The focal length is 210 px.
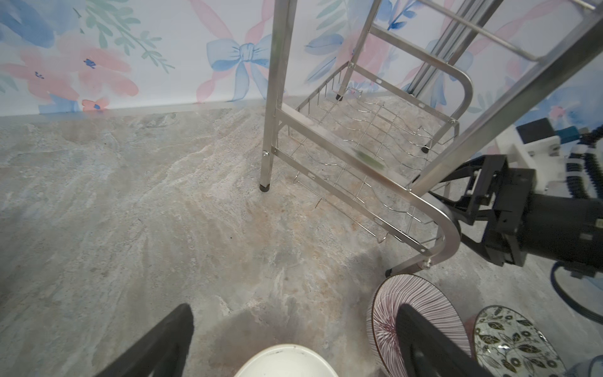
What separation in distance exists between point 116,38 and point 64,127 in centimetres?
14.9

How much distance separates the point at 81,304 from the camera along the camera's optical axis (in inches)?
8.71

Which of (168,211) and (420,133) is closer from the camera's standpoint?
(168,211)

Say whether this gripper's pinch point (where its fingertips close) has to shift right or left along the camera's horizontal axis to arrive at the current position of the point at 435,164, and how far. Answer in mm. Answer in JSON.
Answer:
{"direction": "right", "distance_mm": 115}

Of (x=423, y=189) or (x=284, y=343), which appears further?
(x=284, y=343)

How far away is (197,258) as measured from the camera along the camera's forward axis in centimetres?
26.8

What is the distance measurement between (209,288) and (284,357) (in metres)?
0.114

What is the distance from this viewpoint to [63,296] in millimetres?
221

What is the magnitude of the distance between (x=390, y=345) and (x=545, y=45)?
589 mm

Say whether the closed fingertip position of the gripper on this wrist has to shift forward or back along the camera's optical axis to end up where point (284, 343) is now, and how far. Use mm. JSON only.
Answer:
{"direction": "forward", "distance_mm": 148}

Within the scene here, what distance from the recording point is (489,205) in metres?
0.232

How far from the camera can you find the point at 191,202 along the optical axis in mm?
303

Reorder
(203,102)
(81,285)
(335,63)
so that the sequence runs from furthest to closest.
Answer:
(335,63) > (203,102) > (81,285)

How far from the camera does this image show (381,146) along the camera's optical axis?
451mm

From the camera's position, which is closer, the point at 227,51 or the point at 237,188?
the point at 237,188

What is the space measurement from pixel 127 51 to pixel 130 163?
16.5 centimetres

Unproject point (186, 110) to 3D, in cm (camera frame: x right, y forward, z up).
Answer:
(-20.5, 38.9, 14.3)

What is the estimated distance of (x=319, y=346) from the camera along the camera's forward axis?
24.7 centimetres

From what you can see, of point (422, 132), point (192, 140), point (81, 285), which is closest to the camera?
point (81, 285)

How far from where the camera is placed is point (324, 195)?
0.359 meters

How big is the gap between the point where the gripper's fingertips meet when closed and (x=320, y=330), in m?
0.195

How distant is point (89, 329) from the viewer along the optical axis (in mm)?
212

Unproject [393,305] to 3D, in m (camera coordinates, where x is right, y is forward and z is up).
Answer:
(0.126, 0.276, -0.138)

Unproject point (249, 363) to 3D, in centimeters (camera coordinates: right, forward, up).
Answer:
(-4.1, 18.3, -13.8)

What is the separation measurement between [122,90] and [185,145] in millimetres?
147

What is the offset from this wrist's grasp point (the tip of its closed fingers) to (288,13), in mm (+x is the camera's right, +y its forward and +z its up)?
(-6, 68, 180)
